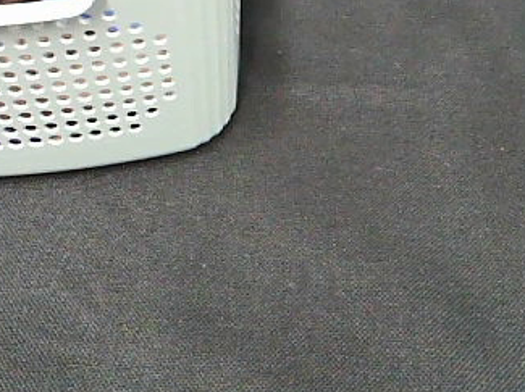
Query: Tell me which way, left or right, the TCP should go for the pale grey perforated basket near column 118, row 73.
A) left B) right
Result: A
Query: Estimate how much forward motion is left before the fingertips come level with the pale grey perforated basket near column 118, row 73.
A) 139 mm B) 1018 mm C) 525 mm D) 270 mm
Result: D
